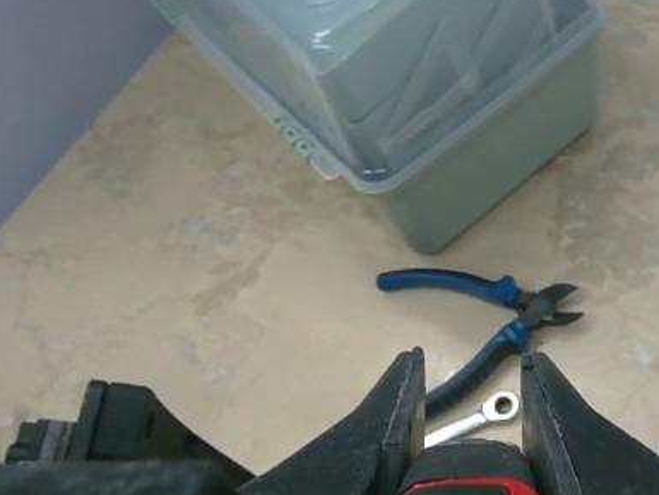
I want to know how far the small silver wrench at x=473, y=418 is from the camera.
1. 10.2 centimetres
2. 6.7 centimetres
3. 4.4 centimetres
1
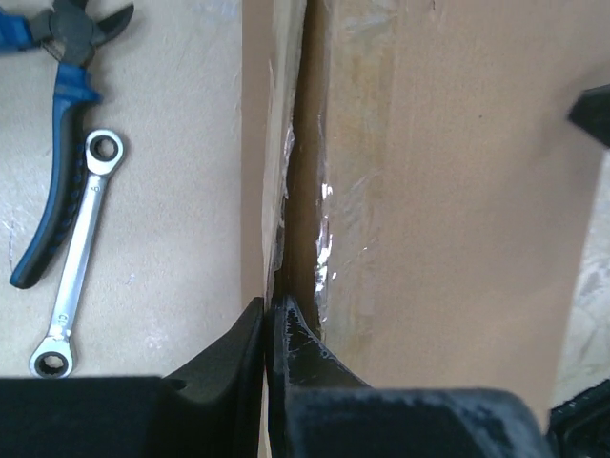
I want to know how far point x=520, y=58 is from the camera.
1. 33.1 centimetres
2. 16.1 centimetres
2
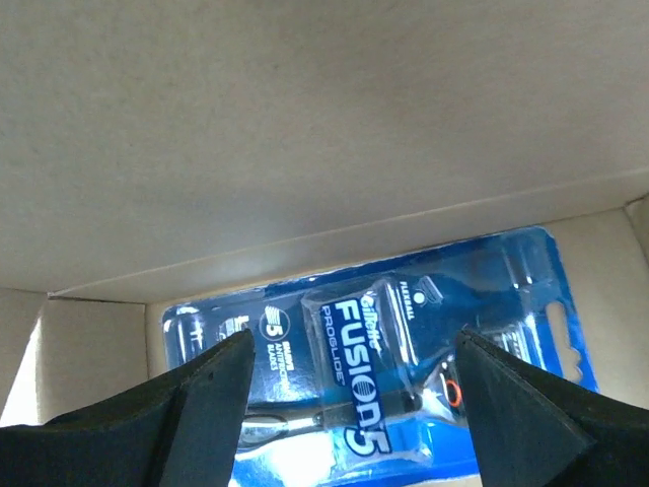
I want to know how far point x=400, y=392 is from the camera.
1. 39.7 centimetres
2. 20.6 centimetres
2
